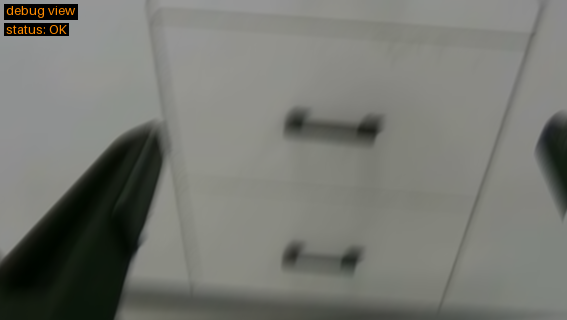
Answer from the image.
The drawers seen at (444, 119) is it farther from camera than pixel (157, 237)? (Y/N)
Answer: N
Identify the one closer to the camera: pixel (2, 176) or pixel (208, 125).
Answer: I'd say pixel (208, 125).
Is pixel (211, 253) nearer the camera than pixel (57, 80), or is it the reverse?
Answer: Pixel (57, 80), it seems.
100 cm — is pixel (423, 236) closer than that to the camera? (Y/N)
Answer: Y
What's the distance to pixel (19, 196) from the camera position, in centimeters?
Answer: I'd estimate 70.7 cm.
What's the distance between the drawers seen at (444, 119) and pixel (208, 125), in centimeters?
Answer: approx 26.5 cm
